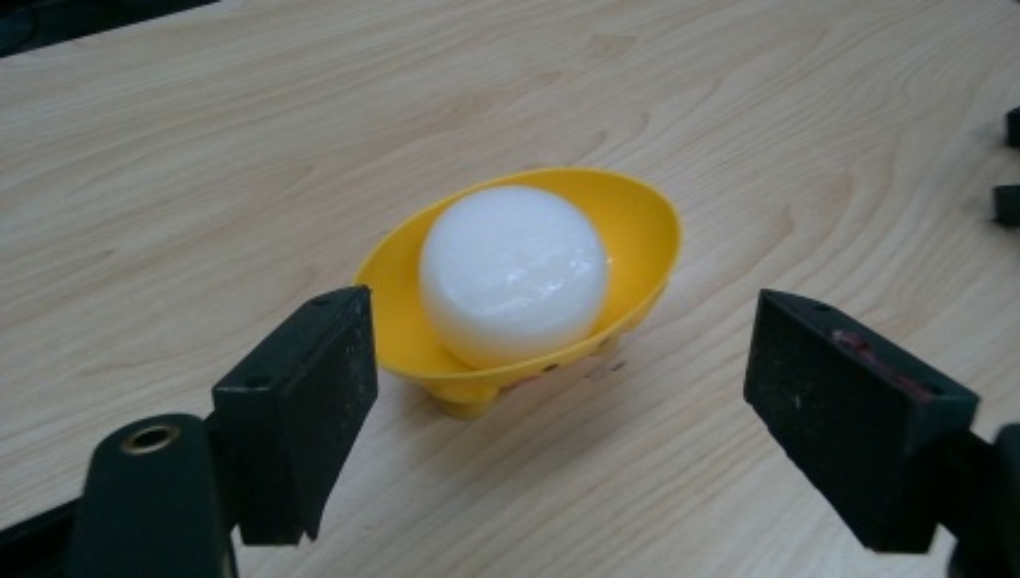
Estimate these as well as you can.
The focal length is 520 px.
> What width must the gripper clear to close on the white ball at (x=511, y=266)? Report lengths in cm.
approximately 6.2 centimeters
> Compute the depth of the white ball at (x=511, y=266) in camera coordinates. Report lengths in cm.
approximately 16.7 centimeters
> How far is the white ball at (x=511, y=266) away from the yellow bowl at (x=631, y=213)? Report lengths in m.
approximately 0.067 meters
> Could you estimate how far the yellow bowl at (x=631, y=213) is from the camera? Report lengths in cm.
approximately 20.8 centimeters
